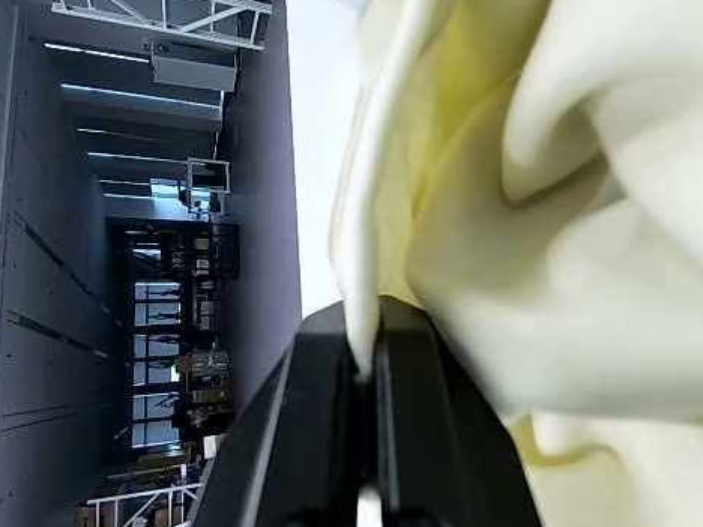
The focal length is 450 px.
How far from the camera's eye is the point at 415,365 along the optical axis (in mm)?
62

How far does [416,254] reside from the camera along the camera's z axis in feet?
0.28

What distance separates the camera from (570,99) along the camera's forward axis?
7.1cm

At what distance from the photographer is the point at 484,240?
8.1 cm

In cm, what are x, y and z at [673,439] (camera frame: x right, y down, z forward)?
(6.2, 3.4, 7.9)

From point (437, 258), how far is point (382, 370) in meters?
0.03

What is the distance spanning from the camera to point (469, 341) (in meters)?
0.07

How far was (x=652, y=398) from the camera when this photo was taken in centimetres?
6.3

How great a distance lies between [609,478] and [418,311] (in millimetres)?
64

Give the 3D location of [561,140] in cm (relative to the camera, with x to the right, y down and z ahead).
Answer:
(3.5, -2.1, 7.5)

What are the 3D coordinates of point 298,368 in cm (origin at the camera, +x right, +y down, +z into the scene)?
(-0.8, 1.5, 6.5)

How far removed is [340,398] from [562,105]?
0.06 meters

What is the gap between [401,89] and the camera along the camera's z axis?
0.07 m

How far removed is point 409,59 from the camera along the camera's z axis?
0.238 feet

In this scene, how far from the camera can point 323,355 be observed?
0.219 ft
